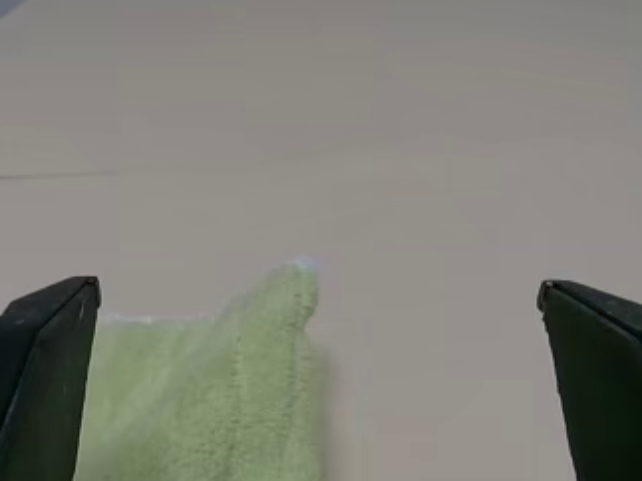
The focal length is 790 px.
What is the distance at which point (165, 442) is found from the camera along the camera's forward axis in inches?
6.99

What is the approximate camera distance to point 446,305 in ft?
1.012

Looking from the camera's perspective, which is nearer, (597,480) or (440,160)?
(597,480)

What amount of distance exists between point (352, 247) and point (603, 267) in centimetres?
10.2

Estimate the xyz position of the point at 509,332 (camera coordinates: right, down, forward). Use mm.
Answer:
(68, 34, 292)

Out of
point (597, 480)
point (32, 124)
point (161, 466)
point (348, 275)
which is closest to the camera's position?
point (597, 480)

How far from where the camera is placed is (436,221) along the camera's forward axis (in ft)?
1.210

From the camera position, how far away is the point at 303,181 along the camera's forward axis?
40.8 centimetres

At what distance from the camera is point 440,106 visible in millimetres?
498

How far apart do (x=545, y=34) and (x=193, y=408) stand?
522 millimetres

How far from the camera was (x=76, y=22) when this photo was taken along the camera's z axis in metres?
0.720

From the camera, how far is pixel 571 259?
0.336 meters

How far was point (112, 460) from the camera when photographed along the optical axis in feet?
0.569

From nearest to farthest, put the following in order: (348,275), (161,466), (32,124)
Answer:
(161,466) < (348,275) < (32,124)

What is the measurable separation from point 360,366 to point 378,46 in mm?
386

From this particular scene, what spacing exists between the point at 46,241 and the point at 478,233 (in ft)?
0.646

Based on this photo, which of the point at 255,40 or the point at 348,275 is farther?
the point at 255,40

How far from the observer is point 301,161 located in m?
0.431

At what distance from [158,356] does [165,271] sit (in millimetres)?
134

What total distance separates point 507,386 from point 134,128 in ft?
0.994

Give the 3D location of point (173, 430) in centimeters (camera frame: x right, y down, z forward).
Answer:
(-3.4, 4.4, 18.0)

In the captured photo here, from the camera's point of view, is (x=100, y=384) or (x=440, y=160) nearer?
(x=100, y=384)

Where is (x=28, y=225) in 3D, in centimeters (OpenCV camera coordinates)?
(-14.2, -0.7, 37.0)
